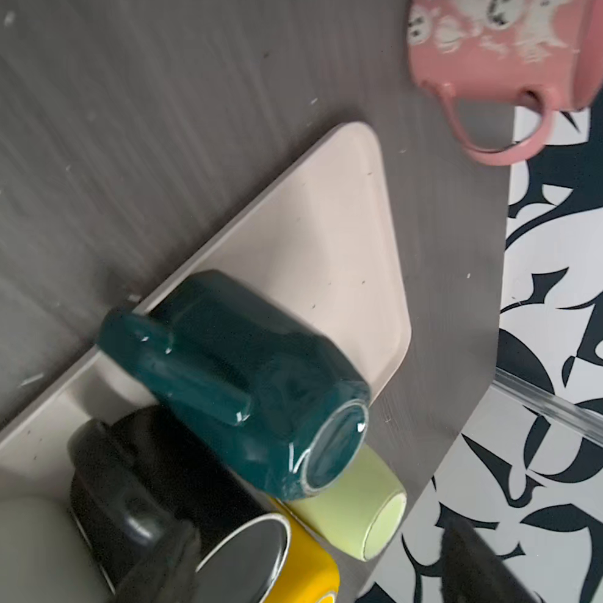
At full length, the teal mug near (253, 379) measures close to 12.3cm.
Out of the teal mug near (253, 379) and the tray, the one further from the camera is the tray.
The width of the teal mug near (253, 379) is 6.9cm.
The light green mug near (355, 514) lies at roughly 30.2cm from the camera.
